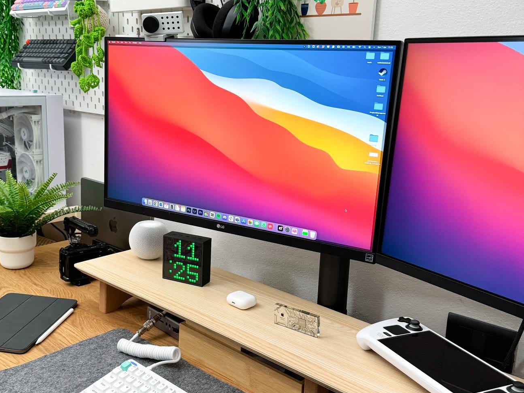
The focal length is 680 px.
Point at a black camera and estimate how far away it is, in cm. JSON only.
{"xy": [80, 250], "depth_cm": 154.4}
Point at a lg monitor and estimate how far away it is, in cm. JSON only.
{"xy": [251, 136], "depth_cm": 120.9}
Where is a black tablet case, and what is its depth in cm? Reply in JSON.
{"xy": [10, 323], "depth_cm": 132.2}
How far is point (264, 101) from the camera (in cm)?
118.6
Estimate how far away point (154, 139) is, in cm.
132.7
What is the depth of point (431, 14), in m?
1.193
